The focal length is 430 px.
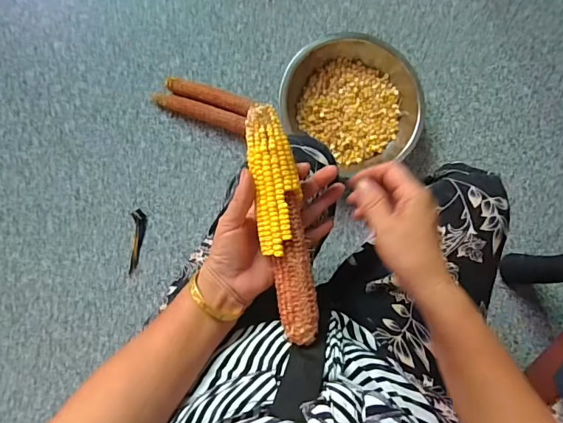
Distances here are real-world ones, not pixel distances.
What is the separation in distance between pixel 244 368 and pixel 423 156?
2.226 feet

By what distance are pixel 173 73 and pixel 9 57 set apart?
309mm

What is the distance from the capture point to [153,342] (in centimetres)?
35.8

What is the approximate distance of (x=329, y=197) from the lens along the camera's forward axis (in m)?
0.43

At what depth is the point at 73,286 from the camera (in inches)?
32.19

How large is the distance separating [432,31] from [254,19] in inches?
15.09

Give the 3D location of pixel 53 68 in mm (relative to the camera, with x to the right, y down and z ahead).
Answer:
(-441, -276, 870)

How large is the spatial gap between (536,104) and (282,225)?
0.83 metres

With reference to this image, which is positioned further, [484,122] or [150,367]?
[484,122]

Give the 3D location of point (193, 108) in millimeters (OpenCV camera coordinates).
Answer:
(-171, -200, 867)

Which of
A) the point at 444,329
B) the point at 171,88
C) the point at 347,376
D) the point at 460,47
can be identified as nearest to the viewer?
the point at 444,329

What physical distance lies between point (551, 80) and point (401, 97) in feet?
1.19

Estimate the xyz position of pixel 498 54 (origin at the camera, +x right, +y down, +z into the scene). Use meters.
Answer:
(0.477, -0.344, 0.952)

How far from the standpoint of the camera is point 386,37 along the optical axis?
934 millimetres

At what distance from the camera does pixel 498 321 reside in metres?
0.88

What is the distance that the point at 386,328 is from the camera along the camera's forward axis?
1.519 ft

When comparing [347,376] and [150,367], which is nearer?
[150,367]

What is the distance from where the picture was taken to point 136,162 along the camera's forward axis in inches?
33.88

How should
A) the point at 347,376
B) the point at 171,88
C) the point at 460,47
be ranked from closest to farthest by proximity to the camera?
1. the point at 347,376
2. the point at 171,88
3. the point at 460,47

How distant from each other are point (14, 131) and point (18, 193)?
11.9cm

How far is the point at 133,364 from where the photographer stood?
1.123 ft

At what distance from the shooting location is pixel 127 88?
2.881ft

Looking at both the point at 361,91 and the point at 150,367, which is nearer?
the point at 150,367
